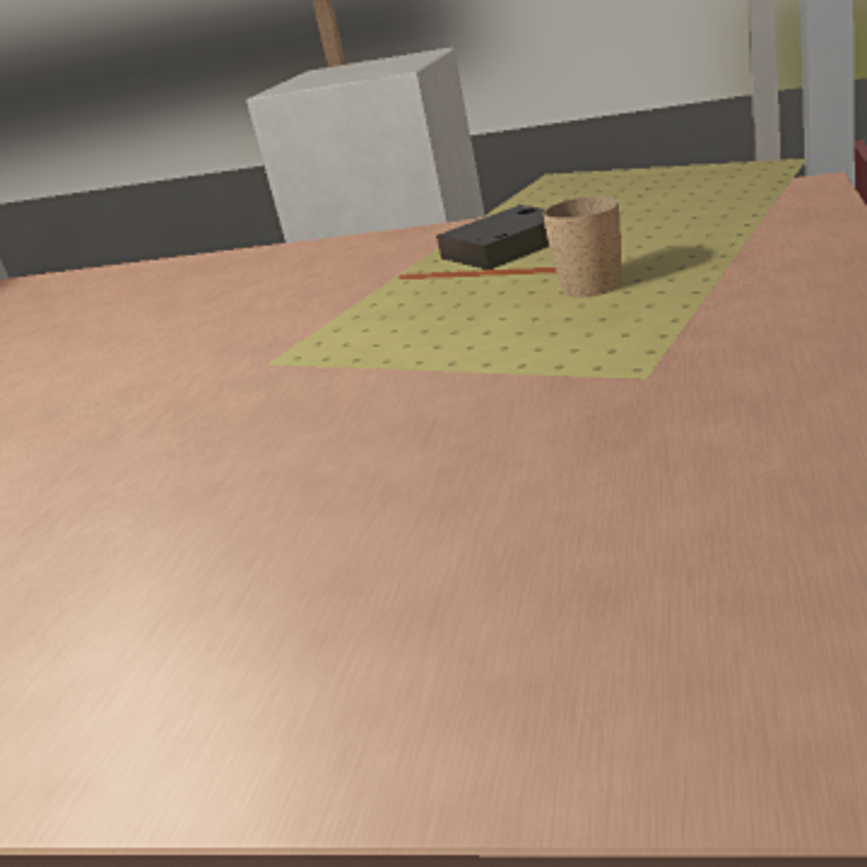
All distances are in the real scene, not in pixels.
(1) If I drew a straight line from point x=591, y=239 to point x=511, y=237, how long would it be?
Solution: 7 inches
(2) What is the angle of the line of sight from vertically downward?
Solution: 64°
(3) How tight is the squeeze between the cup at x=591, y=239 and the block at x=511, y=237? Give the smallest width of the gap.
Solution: 5 inches
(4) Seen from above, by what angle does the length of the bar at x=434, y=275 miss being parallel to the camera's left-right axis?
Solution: 24°
